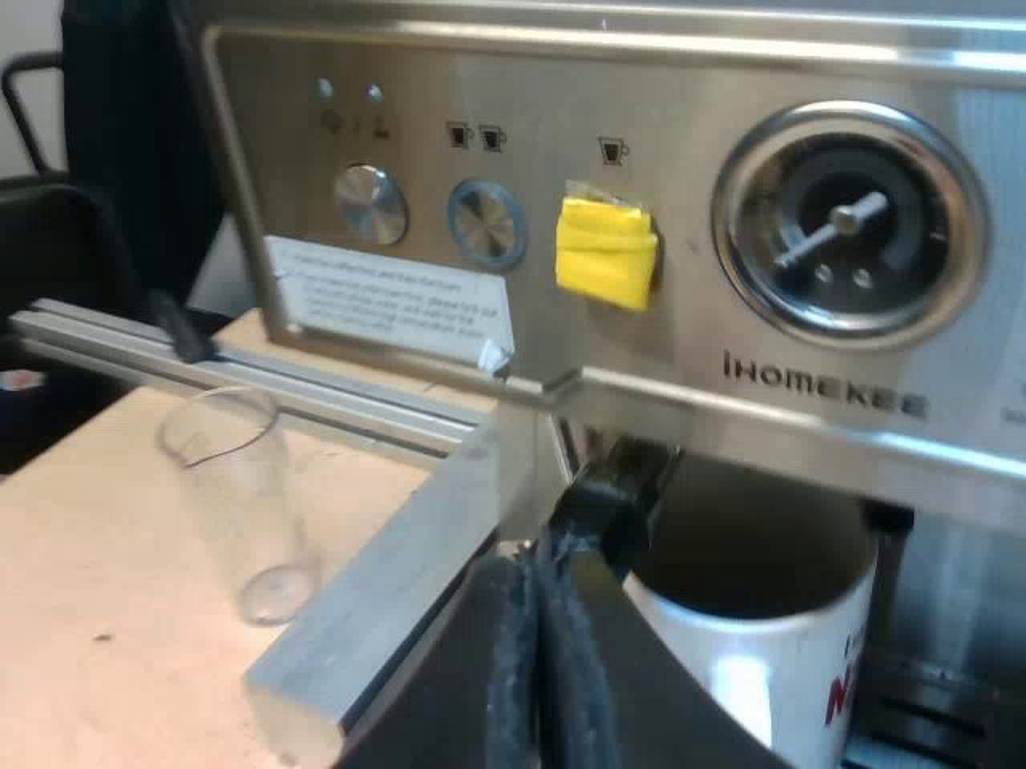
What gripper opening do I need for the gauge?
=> Something like 4.6 cm.
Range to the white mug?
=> Looks like 28.4 cm.
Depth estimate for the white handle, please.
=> I'd say 29.2 cm.
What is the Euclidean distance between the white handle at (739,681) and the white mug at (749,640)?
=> Straight line: 1.6 cm.
